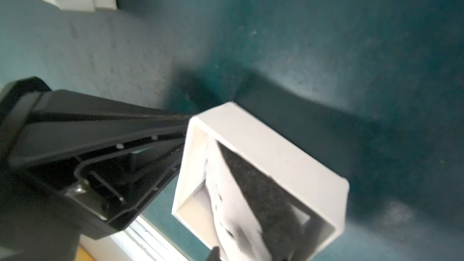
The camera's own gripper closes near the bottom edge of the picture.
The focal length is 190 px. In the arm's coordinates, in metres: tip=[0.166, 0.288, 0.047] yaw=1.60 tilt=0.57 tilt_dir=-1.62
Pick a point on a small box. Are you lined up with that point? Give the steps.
Small box: at (304, 180)
Where the gripper would land: (243, 258)
Error right in the picture ≈ 0.020 m
Error up in the picture ≈ 0.040 m
Picture right, in the arm's axes = (cos(yaw), sin(yaw)) = (cos(1.60), sin(1.60)) = (-0.029, 1.000)
Picture up, in the arm's axes = (-sin(yaw), cos(yaw)) = (-1.000, -0.029)
Move = error right × picture right + error up × picture up = 0.020 × (-0.029, 1.000) + 0.040 × (-1.000, -0.029) = (-0.041, 0.019) m
Target = tip + move = (0.166, 0.288) + (-0.041, 0.019) = (0.125, 0.307) m
Length of the move = √((-0.041)² + 0.019²) = 0.045 m
Lined up (within 0.02 m)? 0.045 ≥ 0.02, so no
